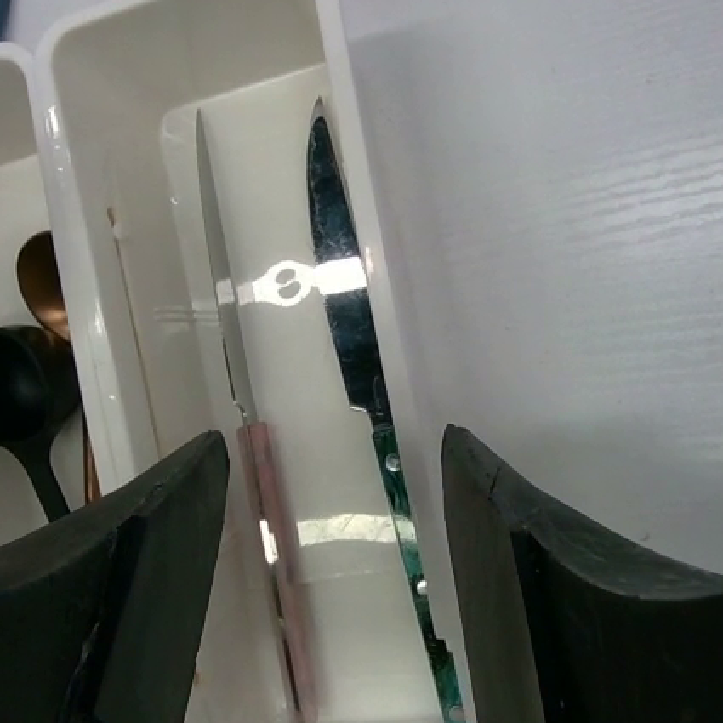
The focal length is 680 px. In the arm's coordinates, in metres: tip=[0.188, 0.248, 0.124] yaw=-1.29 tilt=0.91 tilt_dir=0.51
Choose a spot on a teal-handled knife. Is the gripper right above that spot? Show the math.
Teal-handled knife: pixel (337, 247)
Spot straight below the gripper: (418, 417)
Gap right in the image ≈ -0.028 m
Gap up in the image ≈ 0.061 m
Image right, in the arm's axes = (cos(yaw), sin(yaw)) = (cos(-1.29), sin(-1.29)) = (0.277, -0.961)
Image up, in the arm's axes = (-sin(yaw), cos(yaw)) = (0.961, 0.277)
Move = gap right × image right + gap up × image up = -0.028 × (0.277, -0.961) + 0.061 × (0.961, 0.277) = (0.051, 0.044) m
Target = tip + move = (0.188, 0.248) + (0.051, 0.044) = (0.239, 0.292) m
Length of the move = √(0.051² + 0.044²) = 0.067 m
Lined up (within 0.02 m)? 0.067 ≥ 0.02, so no
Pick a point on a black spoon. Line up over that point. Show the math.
Black spoon: pixel (16, 370)
Spot straight below the gripper: (418, 417)
Gap right in the image ≈ -0.154 m
Gap up in the image ≈ 0.018 m
Image right, in the arm's axes = (cos(yaw), sin(yaw)) = (cos(-1.29), sin(-1.29)) = (0.277, -0.961)
Image up, in the arm's axes = (-sin(yaw), cos(yaw)) = (0.961, 0.277)
Move = gap right × image right + gap up × image up = -0.154 × (0.277, -0.961) + 0.018 × (0.961, 0.277) = (-0.025, 0.153) m
Target = tip + move = (0.188, 0.248) + (-0.025, 0.153) = (0.163, 0.401) m
Length of the move = √((-0.025)² + 0.153²) = 0.155 m
Lined up to begin with (within 0.02 m)? 0.155 ≥ 0.02, so no
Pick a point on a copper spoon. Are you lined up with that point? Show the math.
Copper spoon: pixel (38, 267)
Spot straight below the gripper: (418, 417)
Gap right in the image ≈ -0.143 m
Gap up in the image ≈ 0.057 m
Image right, in the arm's axes = (cos(yaw), sin(yaw)) = (cos(-1.29), sin(-1.29)) = (0.277, -0.961)
Image up, in the arm's axes = (-sin(yaw), cos(yaw)) = (0.961, 0.277)
Move = gap right × image right + gap up × image up = -0.143 × (0.277, -0.961) + 0.057 × (0.961, 0.277) = (0.015, 0.153) m
Target = tip + move = (0.188, 0.248) + (0.015, 0.153) = (0.203, 0.401) m
Length of the move = √(0.015² + 0.153²) = 0.154 m
Lined up (within 0.02 m)? 0.154 ≥ 0.02, so no
